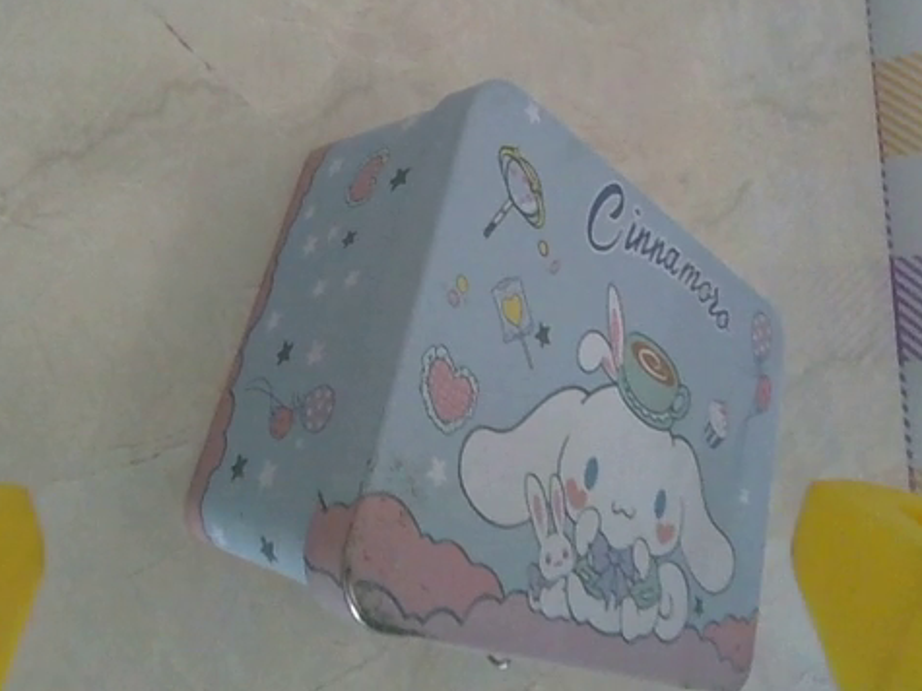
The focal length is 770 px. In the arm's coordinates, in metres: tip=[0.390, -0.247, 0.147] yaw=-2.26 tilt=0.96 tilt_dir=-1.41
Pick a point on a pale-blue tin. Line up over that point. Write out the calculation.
Pale-blue tin: at (402, 311)
Going straight down, the gripper lands at: (58, 461)
Gap right in the image ≈ 0.044 m
Gap up in the image ≈ 0.033 m
Image right, in the arm's axes = (cos(yaw), sin(yaw)) = (cos(-2.26), sin(-2.26)) = (-0.636, -0.772)
Image up, in the arm's axes = (-sin(yaw), cos(yaw)) = (0.772, -0.636)
Move = gap right * image right + gap up * image up = 0.044 * (-0.636, -0.772) + 0.033 * (0.772, -0.636) = (-0.003, -0.055) m
Goal = tip + move = (0.390, -0.247) + (-0.003, -0.055) = (0.387, -0.302) m
Length of the move = sqrt((-0.003)^2 + (-0.055)^2) = 0.055 m
Lined up to begin with (within 0.02 m)? 0.055 >= 0.02, so no
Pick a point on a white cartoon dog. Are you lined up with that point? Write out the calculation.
White cartoon dog: at (596, 476)
Going straight down, the gripper lands at: (58, 461)
Gap right in the image ≈ 0.109 m
Gap up in the image ≈ -0.006 m
Image right, in the arm's axes = (cos(yaw), sin(yaw)) = (cos(-2.26), sin(-2.26)) = (-0.636, -0.772)
Image up, in the arm's axes = (-sin(yaw), cos(yaw)) = (0.772, -0.636)
Move = gap right * image right + gap up * image up = 0.109 * (-0.636, -0.772) + (-0.006) * (0.772, -0.636) = (-0.074, -0.080) m
Goal = tip + move = (0.390, -0.247) + (-0.074, -0.080) = (0.316, -0.327) m
Length of the move = sqrt((-0.074)^2 + (-0.080)^2) = 0.109 m
Lined up (within 0.02 m)? 0.109 >= 0.02, so no
